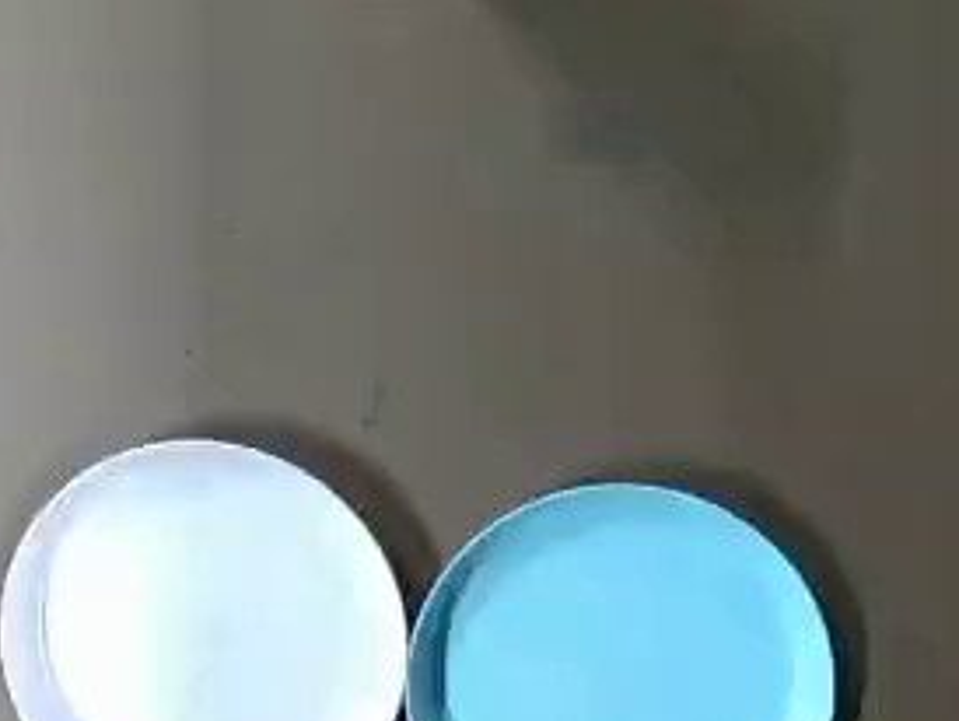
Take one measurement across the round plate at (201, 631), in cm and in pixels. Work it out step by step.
Physical span: about 18.2 cm
Edges: (1, 638), (404, 638)
Span in pixels = 404 - 1 = 403 px
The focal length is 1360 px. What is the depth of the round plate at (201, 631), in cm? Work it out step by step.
Distance = focal length * physical span / span in pixels = 1360 * 18.2 / 403 = 61.4 cm
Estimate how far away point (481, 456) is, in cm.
59.2
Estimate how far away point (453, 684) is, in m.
0.607
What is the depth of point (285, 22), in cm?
57.0
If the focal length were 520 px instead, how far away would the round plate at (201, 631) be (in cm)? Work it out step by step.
Distance = focal length * physical span / span in pixels = 520 * 18.2 / 403 = 23.5 cm
